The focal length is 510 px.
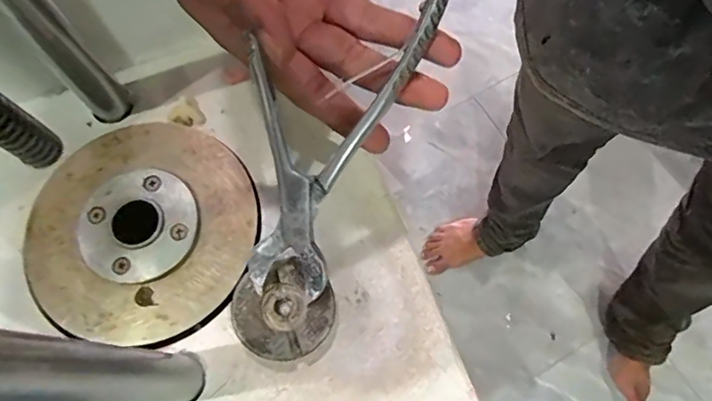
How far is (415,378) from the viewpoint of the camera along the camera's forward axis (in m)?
0.267

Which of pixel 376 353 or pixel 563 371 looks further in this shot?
pixel 563 371

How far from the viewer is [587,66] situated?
46.0 centimetres

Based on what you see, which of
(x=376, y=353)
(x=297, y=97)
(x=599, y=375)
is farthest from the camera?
(x=599, y=375)

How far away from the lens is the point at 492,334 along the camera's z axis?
1036mm

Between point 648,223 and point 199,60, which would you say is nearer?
point 199,60

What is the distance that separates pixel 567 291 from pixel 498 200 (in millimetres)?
297

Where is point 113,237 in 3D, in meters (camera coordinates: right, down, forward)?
(-0.136, 0.021, 0.284)

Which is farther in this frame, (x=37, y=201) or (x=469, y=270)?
(x=469, y=270)

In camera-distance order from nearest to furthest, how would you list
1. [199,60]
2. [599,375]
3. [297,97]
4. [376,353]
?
[297,97] < [376,353] < [199,60] < [599,375]

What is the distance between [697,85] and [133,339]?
1.478ft

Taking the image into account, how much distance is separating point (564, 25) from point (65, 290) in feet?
1.454

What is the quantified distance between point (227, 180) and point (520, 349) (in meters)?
0.899

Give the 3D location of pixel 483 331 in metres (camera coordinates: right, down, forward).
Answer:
(0.260, 0.267, 1.036)

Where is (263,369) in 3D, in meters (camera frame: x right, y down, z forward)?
(-0.049, 0.090, 0.269)

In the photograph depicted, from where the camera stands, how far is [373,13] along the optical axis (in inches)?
9.52

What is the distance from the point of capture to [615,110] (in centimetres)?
47.9

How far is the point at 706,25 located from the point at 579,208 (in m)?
0.812

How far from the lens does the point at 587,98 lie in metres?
0.488

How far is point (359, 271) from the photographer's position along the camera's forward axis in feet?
0.943

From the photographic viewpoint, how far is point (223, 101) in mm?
325

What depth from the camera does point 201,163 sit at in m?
0.306

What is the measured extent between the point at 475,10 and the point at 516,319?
749 millimetres
